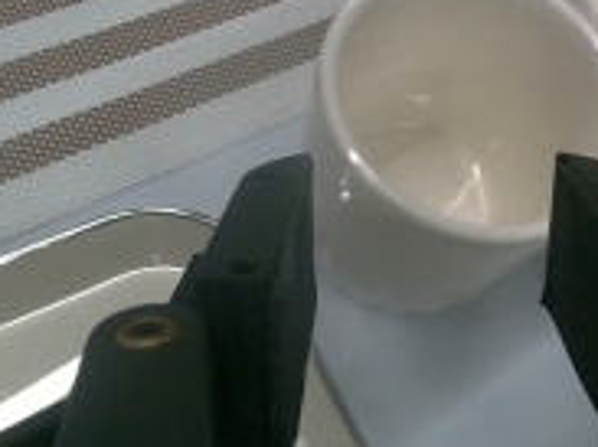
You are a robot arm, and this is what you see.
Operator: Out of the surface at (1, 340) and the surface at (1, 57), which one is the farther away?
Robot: surface at (1, 57)
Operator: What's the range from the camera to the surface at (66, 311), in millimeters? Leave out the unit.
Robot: 175
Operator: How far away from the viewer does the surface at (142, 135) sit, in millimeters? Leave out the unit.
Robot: 197
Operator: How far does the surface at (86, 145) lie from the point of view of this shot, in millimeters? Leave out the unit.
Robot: 194
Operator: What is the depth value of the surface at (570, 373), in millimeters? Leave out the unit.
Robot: 187
